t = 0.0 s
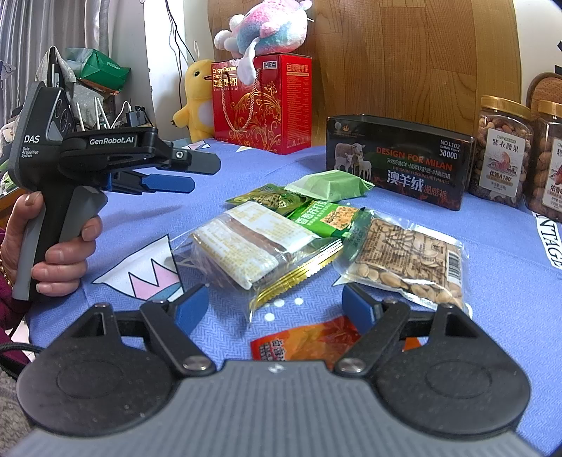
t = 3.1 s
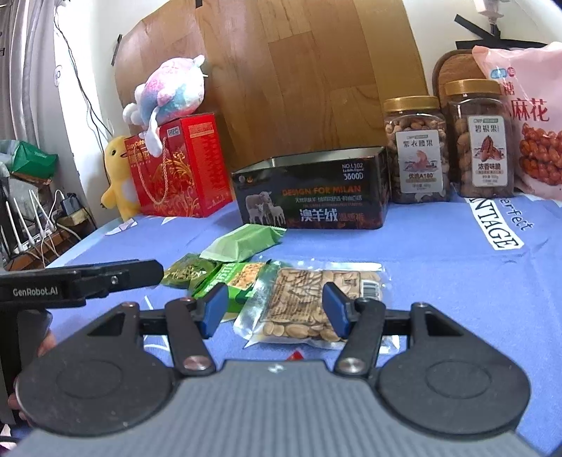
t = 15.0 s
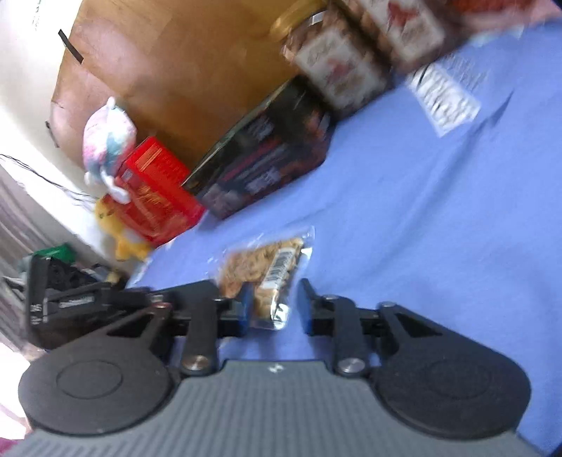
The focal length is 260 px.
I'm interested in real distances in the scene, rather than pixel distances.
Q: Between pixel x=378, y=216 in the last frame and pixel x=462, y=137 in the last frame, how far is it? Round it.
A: about 3 in
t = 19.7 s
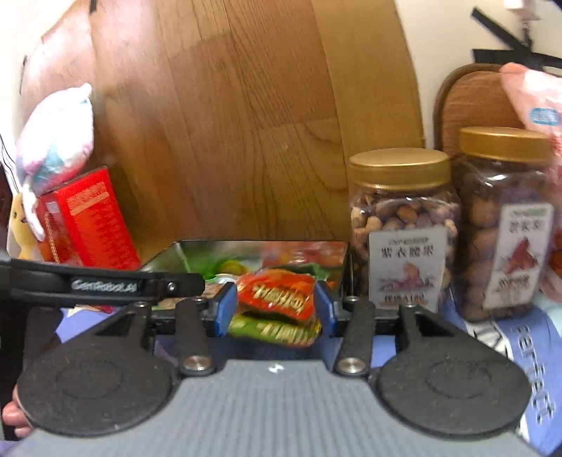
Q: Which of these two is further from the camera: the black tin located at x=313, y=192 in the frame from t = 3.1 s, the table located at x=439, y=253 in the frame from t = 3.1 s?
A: the black tin
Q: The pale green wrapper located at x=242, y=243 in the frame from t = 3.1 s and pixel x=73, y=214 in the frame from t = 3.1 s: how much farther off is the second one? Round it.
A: about 14 in
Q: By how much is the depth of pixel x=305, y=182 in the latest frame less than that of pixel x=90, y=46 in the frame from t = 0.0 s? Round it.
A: 17 in
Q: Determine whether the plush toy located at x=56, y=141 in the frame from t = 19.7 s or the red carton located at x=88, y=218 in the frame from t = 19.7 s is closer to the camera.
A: the plush toy
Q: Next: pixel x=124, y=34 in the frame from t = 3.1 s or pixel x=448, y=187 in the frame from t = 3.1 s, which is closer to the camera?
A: pixel x=448, y=187 in the frame from t = 3.1 s
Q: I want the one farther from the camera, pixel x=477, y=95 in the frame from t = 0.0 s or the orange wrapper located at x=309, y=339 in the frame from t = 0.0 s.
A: pixel x=477, y=95 in the frame from t = 0.0 s
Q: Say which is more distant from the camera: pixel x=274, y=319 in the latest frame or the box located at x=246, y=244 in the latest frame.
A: the box located at x=246, y=244 in the latest frame
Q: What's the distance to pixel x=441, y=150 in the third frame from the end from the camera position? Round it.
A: about 12 in
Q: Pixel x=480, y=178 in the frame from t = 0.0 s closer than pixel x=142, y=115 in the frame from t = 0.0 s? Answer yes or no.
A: yes
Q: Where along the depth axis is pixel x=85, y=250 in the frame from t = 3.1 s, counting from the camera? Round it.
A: about 19 in
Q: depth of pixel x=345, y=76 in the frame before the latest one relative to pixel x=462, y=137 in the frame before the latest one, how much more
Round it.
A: about 6 in
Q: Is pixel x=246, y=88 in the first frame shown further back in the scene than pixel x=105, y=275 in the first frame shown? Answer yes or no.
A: yes
